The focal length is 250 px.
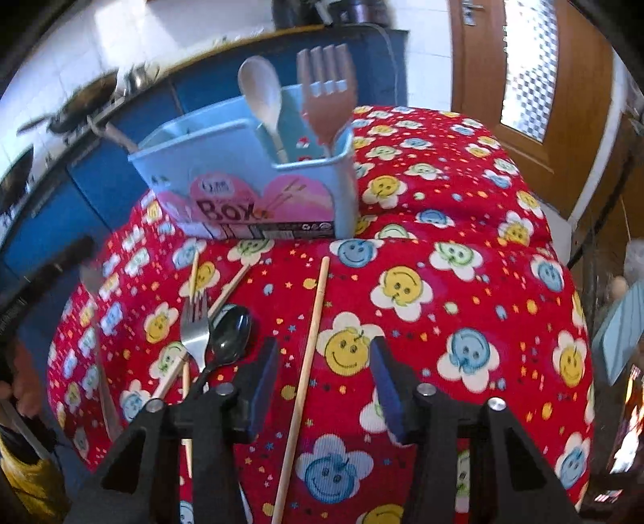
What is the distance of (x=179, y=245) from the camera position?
226 millimetres

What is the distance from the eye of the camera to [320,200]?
0.539 feet

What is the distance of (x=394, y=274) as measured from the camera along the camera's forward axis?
0.527ft

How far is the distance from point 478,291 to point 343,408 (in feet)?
0.37

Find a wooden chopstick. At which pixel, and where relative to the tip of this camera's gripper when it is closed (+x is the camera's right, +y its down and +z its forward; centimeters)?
[310,343], offset (-0.9, 0.0, 1.2)

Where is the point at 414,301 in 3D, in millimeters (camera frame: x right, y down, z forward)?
(58, 13, 148)

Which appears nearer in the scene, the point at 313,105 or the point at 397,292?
the point at 313,105

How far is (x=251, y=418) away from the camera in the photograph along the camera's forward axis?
0.208ft

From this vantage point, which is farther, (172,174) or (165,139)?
(165,139)

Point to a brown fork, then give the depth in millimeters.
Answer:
(326,93), 88 millimeters

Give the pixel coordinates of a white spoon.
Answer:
(262, 93)

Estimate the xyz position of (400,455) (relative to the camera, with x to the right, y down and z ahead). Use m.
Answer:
(0.039, 0.089, 0.098)

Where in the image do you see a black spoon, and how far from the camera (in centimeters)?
[231, 334], 14.5 centimeters

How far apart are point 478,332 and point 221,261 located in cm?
20.1

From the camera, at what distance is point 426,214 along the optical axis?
21.2 centimetres

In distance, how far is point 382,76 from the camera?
0.93 metres

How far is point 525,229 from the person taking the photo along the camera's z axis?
17.4cm

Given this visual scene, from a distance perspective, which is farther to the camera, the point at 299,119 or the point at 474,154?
the point at 474,154

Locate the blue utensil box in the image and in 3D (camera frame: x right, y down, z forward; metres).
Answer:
[241, 177], at (-0.055, -0.069, 0.150)

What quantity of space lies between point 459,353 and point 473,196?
0.509 feet

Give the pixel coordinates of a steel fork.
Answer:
(91, 277)

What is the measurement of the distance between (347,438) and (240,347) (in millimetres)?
82

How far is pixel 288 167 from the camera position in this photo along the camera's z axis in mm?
140
